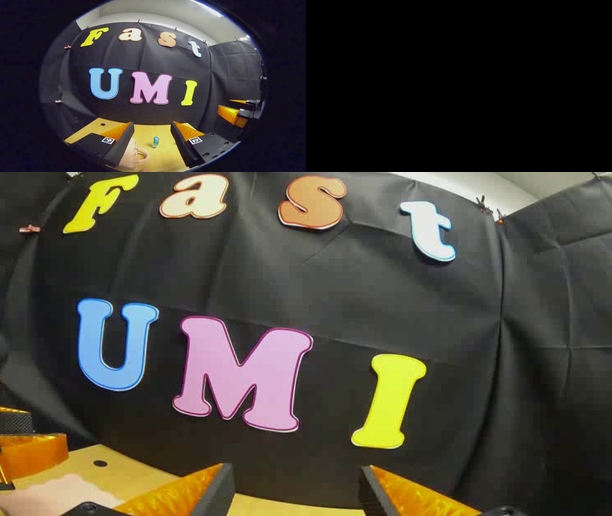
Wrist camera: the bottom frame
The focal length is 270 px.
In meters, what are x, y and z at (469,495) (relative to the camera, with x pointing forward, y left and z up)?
(0.615, -0.550, -0.559)

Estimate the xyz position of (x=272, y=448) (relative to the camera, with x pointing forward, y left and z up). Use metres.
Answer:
(0.688, 0.094, -0.331)

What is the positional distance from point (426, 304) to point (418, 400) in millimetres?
315

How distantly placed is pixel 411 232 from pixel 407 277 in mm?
192

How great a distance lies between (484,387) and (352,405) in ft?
1.454

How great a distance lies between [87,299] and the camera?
67.5 cm

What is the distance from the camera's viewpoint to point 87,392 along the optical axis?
0.693 meters

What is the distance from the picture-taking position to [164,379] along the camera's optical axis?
69.2 cm

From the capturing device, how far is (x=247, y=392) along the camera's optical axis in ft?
2.252

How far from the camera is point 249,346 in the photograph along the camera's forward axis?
69.2 cm

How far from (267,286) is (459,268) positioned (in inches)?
24.01

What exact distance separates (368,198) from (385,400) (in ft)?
2.410

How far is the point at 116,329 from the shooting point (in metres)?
0.680

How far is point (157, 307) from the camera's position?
697 millimetres

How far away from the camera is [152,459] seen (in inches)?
28.38

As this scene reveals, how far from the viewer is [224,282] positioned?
70.9 centimetres

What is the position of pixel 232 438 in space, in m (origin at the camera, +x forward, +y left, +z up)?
(0.692, 0.208, -0.304)

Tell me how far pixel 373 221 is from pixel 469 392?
66.5 centimetres
